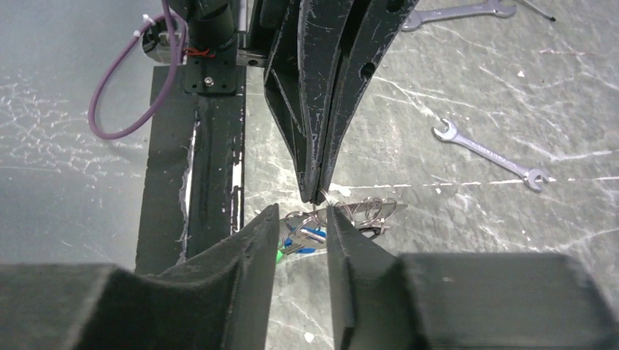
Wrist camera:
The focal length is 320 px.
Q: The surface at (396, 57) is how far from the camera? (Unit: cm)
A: It's 49.3 cm away.
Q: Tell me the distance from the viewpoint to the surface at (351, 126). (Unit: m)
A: Around 0.445 m.
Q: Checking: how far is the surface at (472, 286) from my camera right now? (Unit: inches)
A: About 1.2 in from the camera.
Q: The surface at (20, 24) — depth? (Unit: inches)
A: The camera is 18.0 in from the surface at (20, 24).
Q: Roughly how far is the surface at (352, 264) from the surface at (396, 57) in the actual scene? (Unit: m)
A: Around 0.478 m, point to point.
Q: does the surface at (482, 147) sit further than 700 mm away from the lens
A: no
